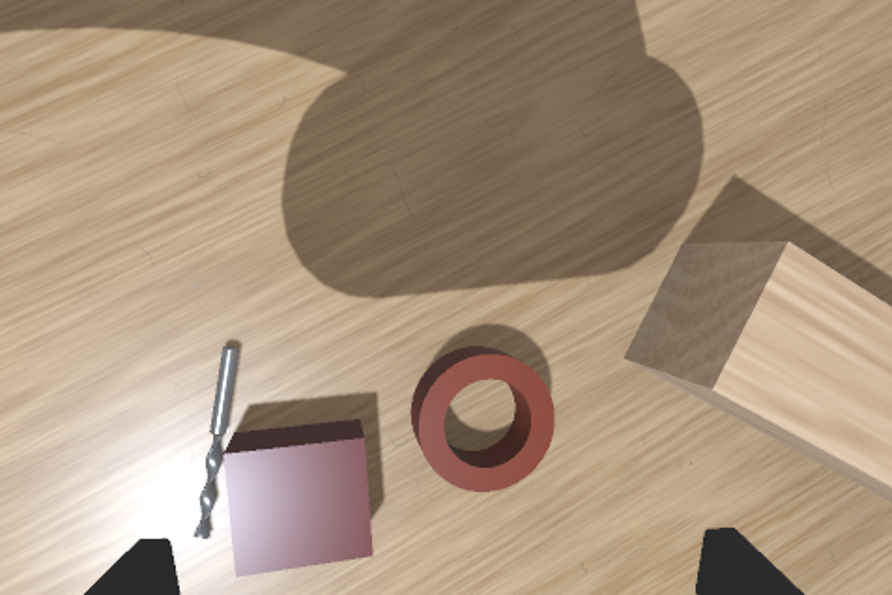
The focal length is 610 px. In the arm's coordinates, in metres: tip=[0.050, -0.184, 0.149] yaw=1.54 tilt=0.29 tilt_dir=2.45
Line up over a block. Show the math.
Block: pixel (298, 496)
Where the gripper would land: (374, 394)
Gap right in the picture ~ -0.027 m
Gap up in the picture ~ -0.027 m
Picture right, in the arm's axes = (cos(yaw), sin(yaw)) = (cos(1.54), sin(1.54)) = (0.031, 1.000)
Picture up, in the arm's axes = (-sin(yaw), cos(yaw)) = (-1.000, 0.031)
Move = gap right * picture right + gap up * picture up = -0.027 * (0.031, 1.000) + (-0.027) * (-1.000, 0.031) = (0.026, -0.028) m
Goal = tip + move = (0.050, -0.184) + (0.026, -0.028) = (0.076, -0.212) m
Distance to move = sqrt(0.026**2 + (-0.028)**2) = 0.038 m
Lined up before the move (within 0.02 m)? 0.038 >= 0.02, so no
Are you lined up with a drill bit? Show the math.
Drill bit: pixel (217, 433)
Where the gripper would land: (374, 394)
Gap right in the picture ~ -0.054 m
Gap up in the picture ~ -0.010 m
Picture right, in the arm's axes = (cos(yaw), sin(yaw)) = (cos(1.54), sin(1.54)) = (0.031, 1.000)
Picture up, in the arm's axes = (-sin(yaw), cos(yaw)) = (-1.000, 0.031)
Move = gap right * picture right + gap up * picture up = -0.054 * (0.031, 1.000) + (-0.010) * (-1.000, 0.031) = (0.008, -0.054) m
Goal = tip + move = (0.050, -0.184) + (0.008, -0.054) = (0.058, -0.238) m
Distance to move = sqrt(0.008**2 + (-0.054)**2) = 0.055 m
Lined up (within 0.02 m)? 0.055 >= 0.02, so no
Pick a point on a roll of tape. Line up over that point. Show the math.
Roll of tape: pixel (503, 453)
Where the gripper would land: (374, 394)
Gap right in the picture ~ 0.047 m
Gap up in the picture ~ -0.023 m
Picture right, in the arm's axes = (cos(yaw), sin(yaw)) = (cos(1.54), sin(1.54)) = (0.031, 1.000)
Picture up, in the arm's axes = (-sin(yaw), cos(yaw)) = (-1.000, 0.031)
Move = gap right * picture right + gap up * picture up = 0.047 * (0.031, 1.000) + (-0.023) * (-1.000, 0.031) = (0.024, 0.046) m
Goal = tip + move = (0.050, -0.184) + (0.024, 0.046) = (0.074, -0.138) m
Distance to move = sqrt(0.024**2 + 0.046**2) = 0.052 m
Lined up before the move (within 0.02 m)? 0.052 >= 0.02, so no
